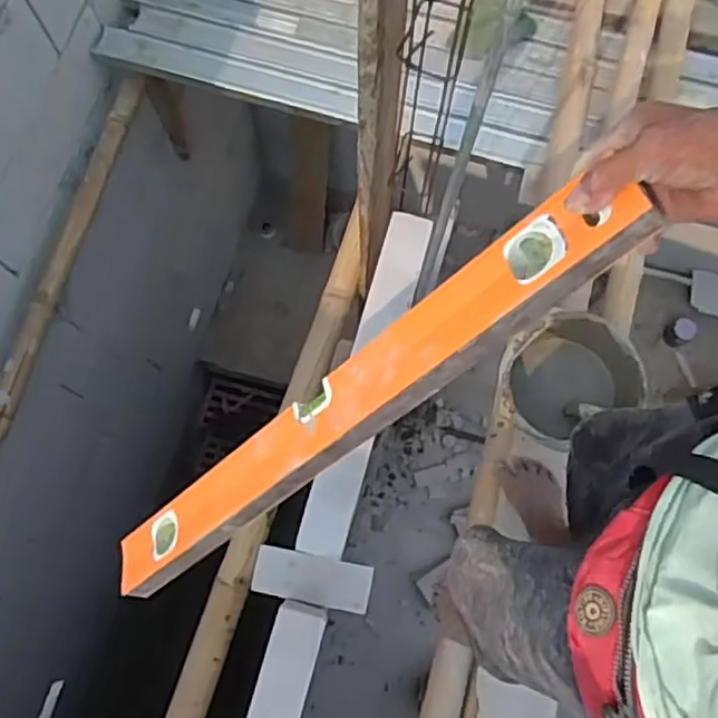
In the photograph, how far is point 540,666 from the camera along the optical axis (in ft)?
2.086

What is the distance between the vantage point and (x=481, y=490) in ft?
4.285

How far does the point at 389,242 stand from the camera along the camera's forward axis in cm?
125.3

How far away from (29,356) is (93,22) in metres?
0.774

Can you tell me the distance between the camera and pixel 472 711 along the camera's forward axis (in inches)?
47.65

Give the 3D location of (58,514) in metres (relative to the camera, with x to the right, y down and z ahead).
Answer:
(-1.022, 0.529, 2.383)

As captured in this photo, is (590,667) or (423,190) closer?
(590,667)

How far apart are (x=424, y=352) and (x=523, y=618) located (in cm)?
31.6

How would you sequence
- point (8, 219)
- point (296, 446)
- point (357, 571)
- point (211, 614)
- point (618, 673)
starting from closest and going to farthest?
point (618, 673), point (296, 446), point (357, 571), point (211, 614), point (8, 219)

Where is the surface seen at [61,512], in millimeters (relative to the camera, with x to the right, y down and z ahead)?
(-1017, 525, 2398)

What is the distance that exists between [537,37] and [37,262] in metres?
1.313

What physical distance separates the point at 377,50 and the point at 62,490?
208.6 centimetres

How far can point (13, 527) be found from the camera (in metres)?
2.251

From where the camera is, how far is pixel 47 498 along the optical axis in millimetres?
2370

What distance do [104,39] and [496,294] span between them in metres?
1.511

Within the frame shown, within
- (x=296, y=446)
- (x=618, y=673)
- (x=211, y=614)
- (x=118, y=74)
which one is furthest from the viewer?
(x=118, y=74)

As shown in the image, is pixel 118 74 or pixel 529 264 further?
pixel 118 74

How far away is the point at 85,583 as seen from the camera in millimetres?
2406

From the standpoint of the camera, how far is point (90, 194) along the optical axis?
1.660 meters

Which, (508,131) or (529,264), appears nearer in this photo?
(529,264)

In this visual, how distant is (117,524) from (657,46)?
230.5 centimetres

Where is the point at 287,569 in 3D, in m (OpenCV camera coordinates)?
(-0.123, 0.360, 1.198)

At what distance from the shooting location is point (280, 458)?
0.582 metres
